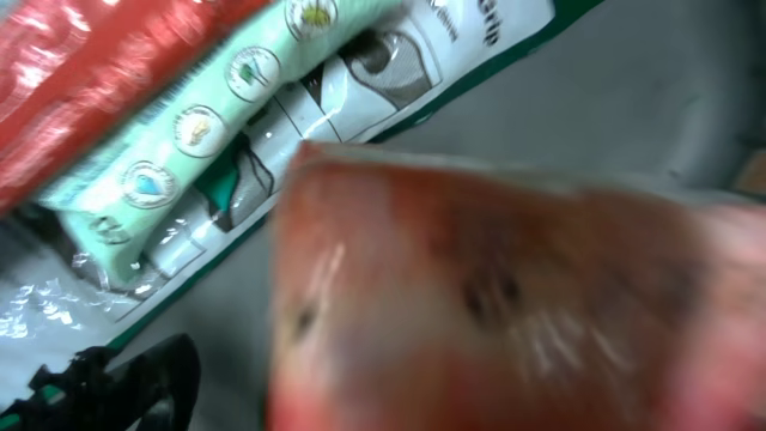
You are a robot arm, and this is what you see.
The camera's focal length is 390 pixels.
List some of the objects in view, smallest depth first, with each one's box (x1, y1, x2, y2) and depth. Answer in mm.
- red plastic package: [0, 0, 268, 216]; 81 mm
- light green plastic package: [38, 0, 400, 283]; 94 mm

